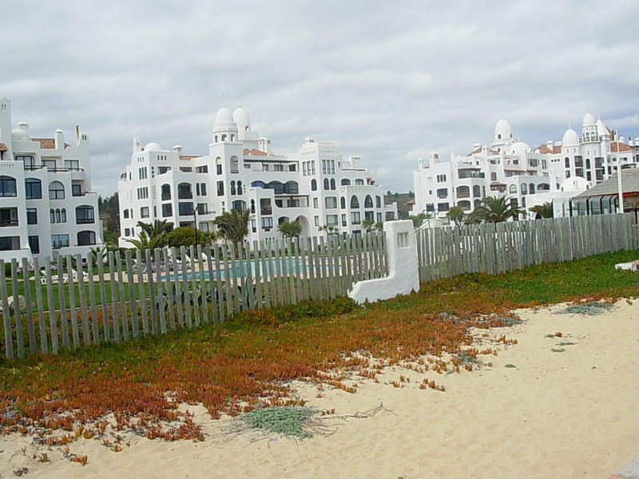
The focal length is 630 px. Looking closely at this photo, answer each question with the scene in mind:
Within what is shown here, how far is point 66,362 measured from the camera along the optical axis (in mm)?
8625

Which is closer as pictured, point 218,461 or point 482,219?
point 218,461

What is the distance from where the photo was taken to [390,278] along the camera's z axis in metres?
14.5

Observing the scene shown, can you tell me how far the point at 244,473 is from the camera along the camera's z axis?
5074mm

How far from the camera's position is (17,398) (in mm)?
6809

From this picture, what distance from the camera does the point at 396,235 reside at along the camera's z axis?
14773 millimetres

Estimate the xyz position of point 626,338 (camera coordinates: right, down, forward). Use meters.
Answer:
(4.74, 1.52, 9.66)

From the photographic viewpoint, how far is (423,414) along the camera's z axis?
647cm

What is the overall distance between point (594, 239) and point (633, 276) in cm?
608

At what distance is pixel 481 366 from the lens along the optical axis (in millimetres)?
8312

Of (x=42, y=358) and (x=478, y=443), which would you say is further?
(x=42, y=358)

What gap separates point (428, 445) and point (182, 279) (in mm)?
6745

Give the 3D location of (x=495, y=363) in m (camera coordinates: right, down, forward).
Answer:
(2.39, 1.68, 8.48)

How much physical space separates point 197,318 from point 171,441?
17.6 ft

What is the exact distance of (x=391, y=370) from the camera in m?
8.20

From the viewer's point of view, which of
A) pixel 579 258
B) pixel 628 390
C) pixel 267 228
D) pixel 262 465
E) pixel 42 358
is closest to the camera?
pixel 262 465

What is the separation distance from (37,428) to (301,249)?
754 centimetres

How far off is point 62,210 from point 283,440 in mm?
49699

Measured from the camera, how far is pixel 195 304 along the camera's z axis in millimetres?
10883

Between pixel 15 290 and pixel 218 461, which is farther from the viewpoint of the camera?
pixel 15 290

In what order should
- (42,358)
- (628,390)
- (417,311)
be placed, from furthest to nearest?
(417,311)
(42,358)
(628,390)

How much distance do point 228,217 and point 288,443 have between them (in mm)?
51108

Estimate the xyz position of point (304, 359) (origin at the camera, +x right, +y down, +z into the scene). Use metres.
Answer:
(-0.20, 1.65, 8.61)
